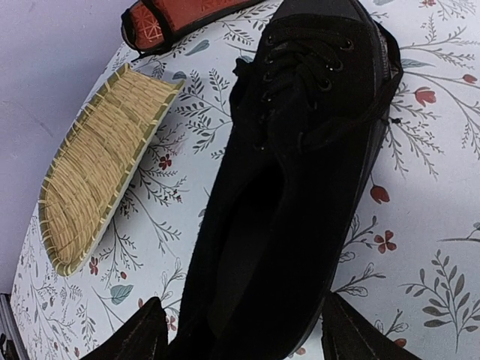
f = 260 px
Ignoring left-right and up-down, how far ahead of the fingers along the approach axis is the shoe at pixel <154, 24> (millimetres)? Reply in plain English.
Along the tool axis, the shoe at pixel <154, 24> sits beyond the tool tip by 227 mm.
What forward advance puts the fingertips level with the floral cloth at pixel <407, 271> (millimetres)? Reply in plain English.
To be level with the floral cloth, the gripper must still advance 13 mm.
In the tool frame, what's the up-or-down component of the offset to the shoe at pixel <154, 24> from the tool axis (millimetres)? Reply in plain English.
In the gripper's frame, the shoe at pixel <154, 24> sits relative to its pointing line, up or down, at 141 mm up.
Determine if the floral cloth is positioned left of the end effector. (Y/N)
N
